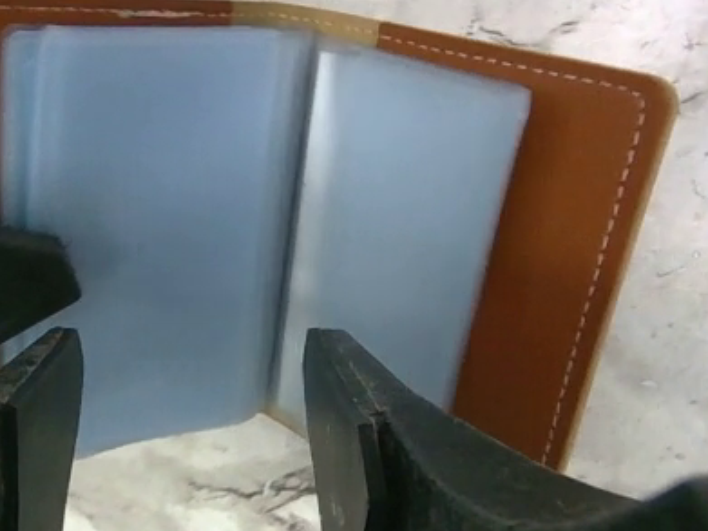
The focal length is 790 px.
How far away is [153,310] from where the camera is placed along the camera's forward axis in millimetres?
166

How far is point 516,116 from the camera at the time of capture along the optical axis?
0.147m

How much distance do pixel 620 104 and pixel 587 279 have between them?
3.3 cm

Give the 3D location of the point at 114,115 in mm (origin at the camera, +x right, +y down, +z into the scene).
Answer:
(-45, -28, 142)

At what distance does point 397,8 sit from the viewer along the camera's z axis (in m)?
0.171

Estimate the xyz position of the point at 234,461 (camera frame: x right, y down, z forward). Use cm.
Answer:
(-3.4, 5.5, 21.9)

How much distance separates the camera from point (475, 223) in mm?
158

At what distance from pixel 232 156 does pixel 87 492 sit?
13.2cm

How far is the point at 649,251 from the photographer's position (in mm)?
179

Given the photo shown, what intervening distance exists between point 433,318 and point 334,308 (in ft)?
0.076

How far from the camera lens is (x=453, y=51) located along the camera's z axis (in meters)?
0.162

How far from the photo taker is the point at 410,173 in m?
0.160

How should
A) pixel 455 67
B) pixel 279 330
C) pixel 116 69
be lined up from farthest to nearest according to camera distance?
pixel 279 330, pixel 455 67, pixel 116 69

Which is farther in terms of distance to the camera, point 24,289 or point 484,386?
point 484,386

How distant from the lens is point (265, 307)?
18.1 centimetres

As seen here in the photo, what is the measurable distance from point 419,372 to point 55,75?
0.318 feet

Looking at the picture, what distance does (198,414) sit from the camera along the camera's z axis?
18.5 centimetres

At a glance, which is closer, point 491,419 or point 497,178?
point 497,178

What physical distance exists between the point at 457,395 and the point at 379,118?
0.063m

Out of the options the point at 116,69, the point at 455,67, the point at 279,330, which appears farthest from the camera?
the point at 279,330

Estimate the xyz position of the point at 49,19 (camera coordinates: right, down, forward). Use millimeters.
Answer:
(-54, -44, 133)

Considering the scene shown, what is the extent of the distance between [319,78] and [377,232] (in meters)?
0.034
